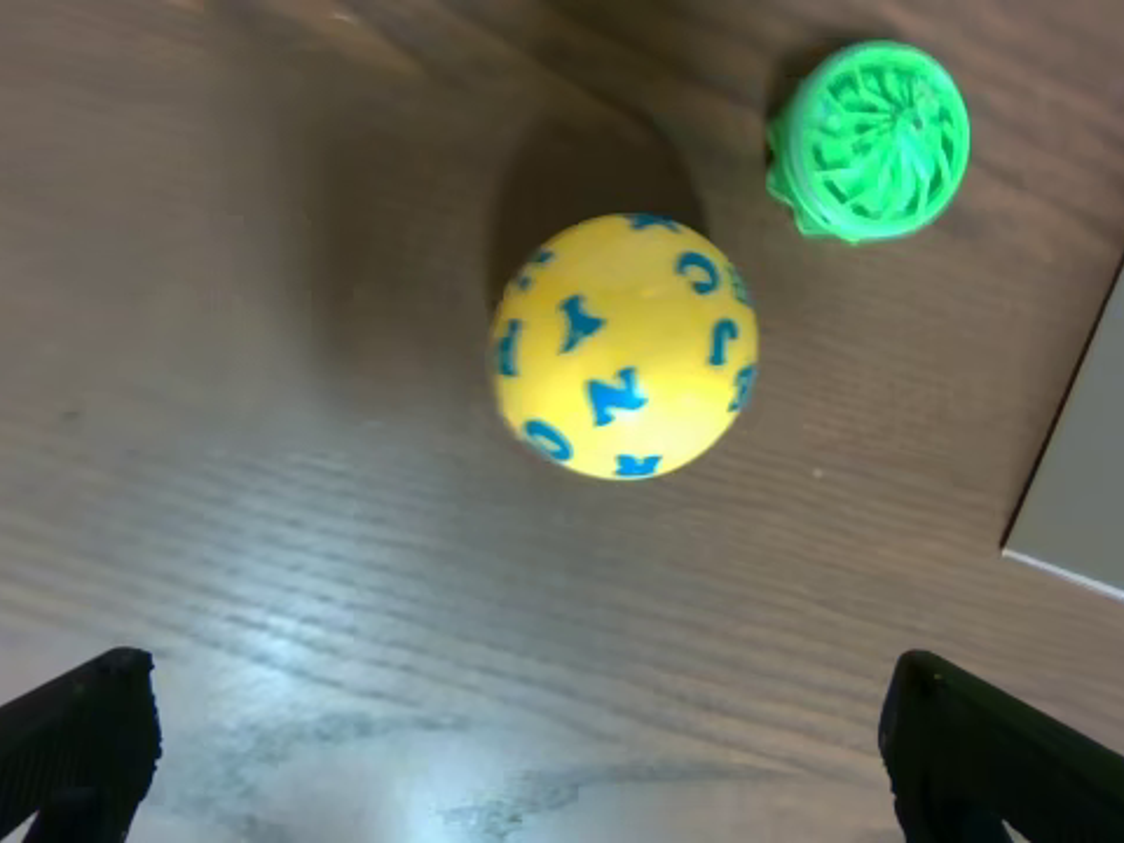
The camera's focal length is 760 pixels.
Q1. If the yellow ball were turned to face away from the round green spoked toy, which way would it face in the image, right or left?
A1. left

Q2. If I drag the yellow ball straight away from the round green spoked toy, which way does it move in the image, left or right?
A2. left

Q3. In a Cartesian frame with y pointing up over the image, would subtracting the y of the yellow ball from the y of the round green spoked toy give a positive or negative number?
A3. positive

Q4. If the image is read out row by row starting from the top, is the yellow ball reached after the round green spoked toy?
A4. yes

